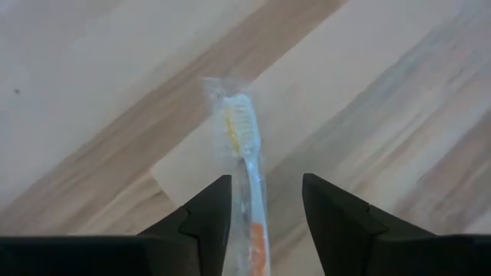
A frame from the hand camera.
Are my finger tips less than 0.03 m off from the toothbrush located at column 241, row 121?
No
